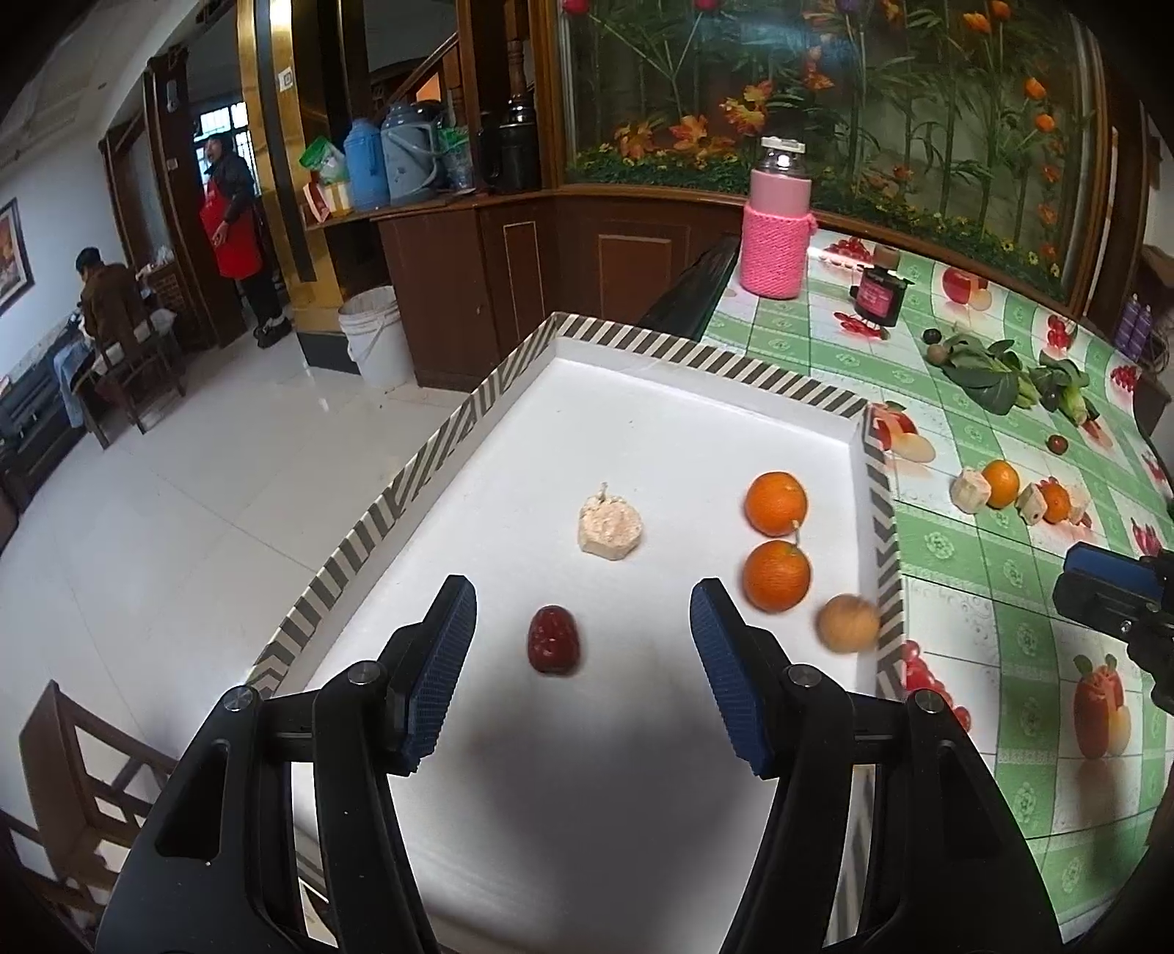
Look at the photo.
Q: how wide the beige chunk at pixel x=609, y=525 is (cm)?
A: 3.0 cm
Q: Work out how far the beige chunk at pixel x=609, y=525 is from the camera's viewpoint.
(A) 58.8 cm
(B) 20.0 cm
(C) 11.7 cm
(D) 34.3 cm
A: B
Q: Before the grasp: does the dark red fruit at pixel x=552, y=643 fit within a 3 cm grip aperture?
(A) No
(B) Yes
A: B
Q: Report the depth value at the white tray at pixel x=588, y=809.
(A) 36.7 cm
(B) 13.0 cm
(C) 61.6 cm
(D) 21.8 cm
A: B
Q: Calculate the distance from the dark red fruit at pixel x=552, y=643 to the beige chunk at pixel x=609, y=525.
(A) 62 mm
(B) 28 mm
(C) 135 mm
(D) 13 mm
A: A
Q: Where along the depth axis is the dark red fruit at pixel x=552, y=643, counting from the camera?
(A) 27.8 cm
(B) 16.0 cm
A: B
